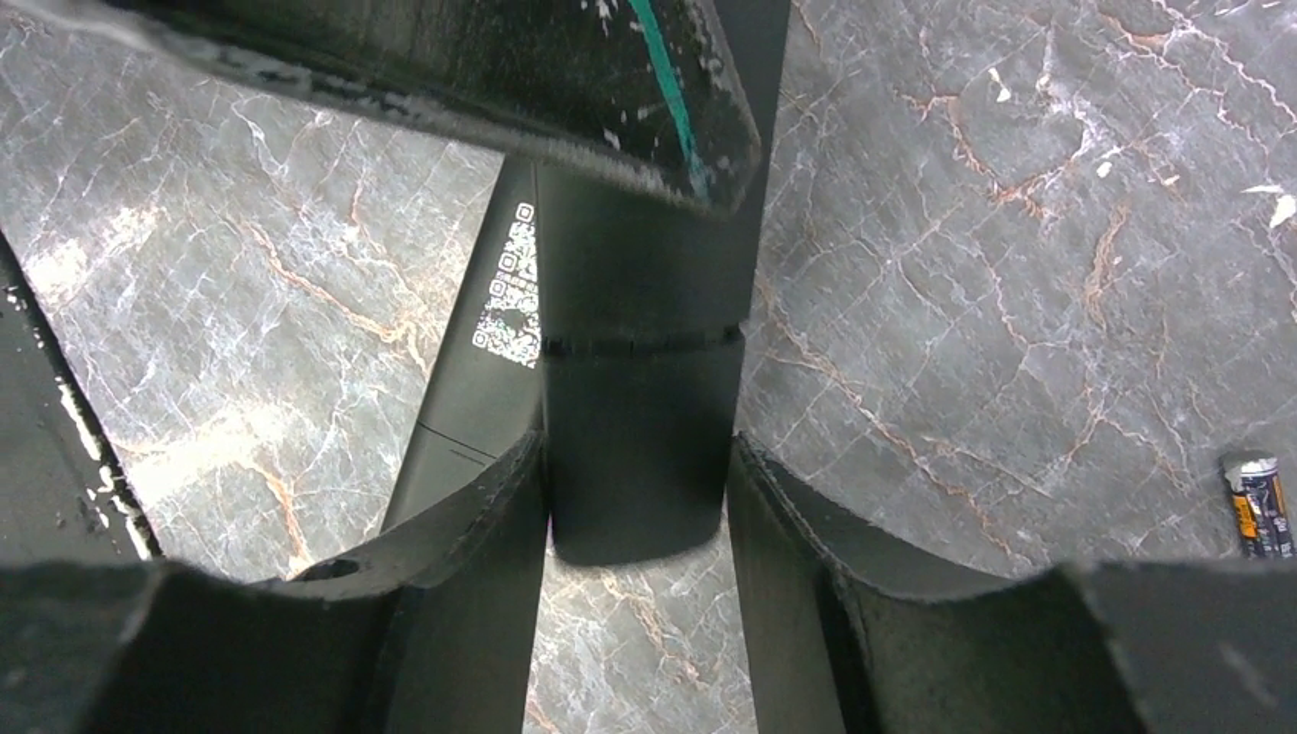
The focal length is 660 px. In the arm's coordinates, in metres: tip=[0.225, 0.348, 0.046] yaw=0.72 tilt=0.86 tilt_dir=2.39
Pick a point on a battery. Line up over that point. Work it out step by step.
Battery: at (1250, 467)
Where the gripper would land: (638, 443)
Offset right in the picture ≈ 0.145 m
Offset up in the picture ≈ -0.008 m
Picture right, in the arm's axes = (cos(yaw), sin(yaw)) = (cos(0.72), sin(0.72)) = (0.752, 0.659)
Picture up, in the arm's axes = (-sin(yaw), cos(yaw)) = (-0.659, 0.752)
Move = offset right · picture right + offset up · picture up = 0.145 · (0.752, 0.659) + (-0.008) · (-0.659, 0.752) = (0.114, 0.090) m
New position = tip + move = (0.225, 0.348) + (0.114, 0.090) = (0.339, 0.438) m
Length of the move = √(0.114² + 0.090²) = 0.145 m
Lined up to begin with (within 0.02 m)? 0.145 ≥ 0.02, so no
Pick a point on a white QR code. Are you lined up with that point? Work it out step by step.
White QR code: at (507, 335)
Where the gripper would land: (638, 443)
Offset right in the picture ≈ -0.039 m
Offset up in the picture ≈ 0.026 m
Picture right, in the arm's axes = (cos(yaw), sin(yaw)) = (cos(0.72), sin(0.72)) = (0.752, 0.659)
Picture up, in the arm's axes = (-sin(yaw), cos(yaw)) = (-0.659, 0.752)
Move = offset right · picture right + offset up · picture up = -0.039 · (0.752, 0.659) + 0.026 · (-0.659, 0.752) = (-0.046, -0.006) m
New position = tip + move = (0.225, 0.348) + (-0.046, -0.006) = (0.179, 0.342) m
Length of the move = √((-0.046)² + (-0.006)²) = 0.046 m
Lined up (within 0.02 m)? 0.046 ≥ 0.02, so no
